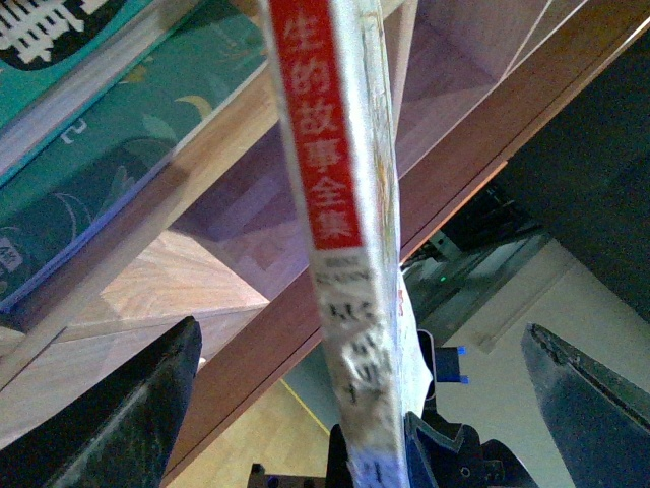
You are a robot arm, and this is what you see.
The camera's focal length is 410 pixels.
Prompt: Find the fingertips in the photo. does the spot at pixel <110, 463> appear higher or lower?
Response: lower

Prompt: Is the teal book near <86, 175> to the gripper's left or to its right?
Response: left

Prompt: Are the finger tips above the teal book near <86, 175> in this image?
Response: no

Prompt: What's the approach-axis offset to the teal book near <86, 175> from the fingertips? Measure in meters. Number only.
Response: 0.143

